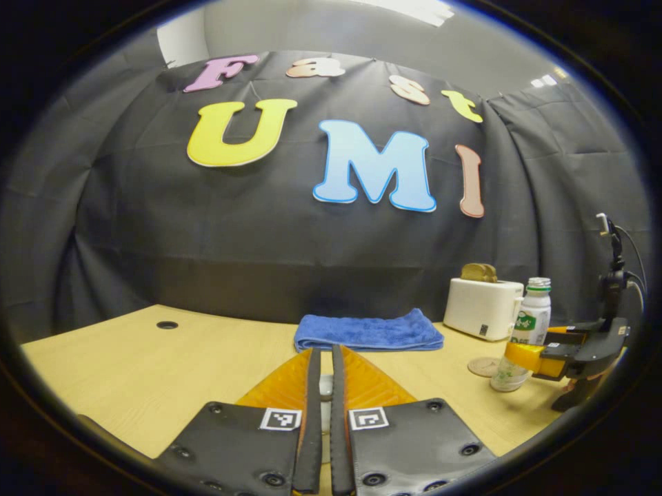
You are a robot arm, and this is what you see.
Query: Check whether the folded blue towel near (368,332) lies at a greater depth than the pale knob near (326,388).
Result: yes
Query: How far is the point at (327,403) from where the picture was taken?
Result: 7 centimeters
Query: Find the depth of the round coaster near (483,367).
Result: 29 centimeters
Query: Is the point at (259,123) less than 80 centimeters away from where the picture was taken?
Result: yes
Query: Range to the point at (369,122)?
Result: 64 centimeters
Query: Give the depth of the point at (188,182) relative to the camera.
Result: 54 centimeters
